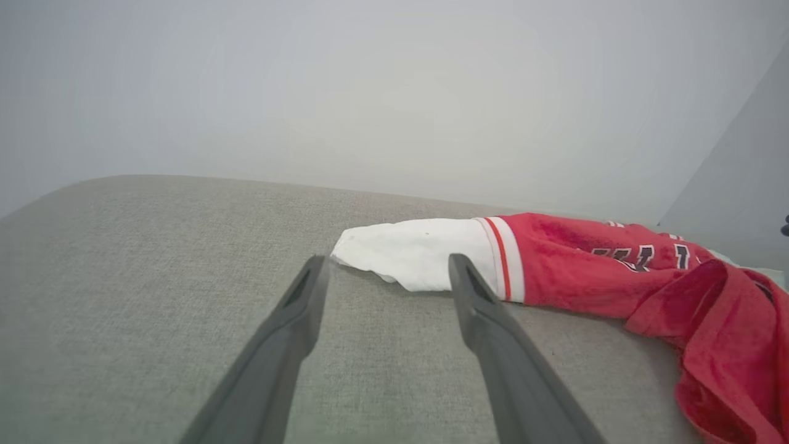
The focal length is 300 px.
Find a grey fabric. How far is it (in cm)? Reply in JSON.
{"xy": [151, 261], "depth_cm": 22.5}
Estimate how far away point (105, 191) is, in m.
0.305
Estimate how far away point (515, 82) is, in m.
0.487
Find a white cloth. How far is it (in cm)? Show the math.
Position in the image: (401, 250)
Edge pixels: (331, 255), (493, 255)
Apparent size = 493 − 331 = 162 px
Real size ≈ 12.3 cm
Distance from the camera = focal length × real size ÷ apparent size = 300 × 12.3 ÷ 162 = 22.8 cm
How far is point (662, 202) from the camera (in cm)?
65.9
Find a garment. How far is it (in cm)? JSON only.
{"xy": [612, 270], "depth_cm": 21.7}
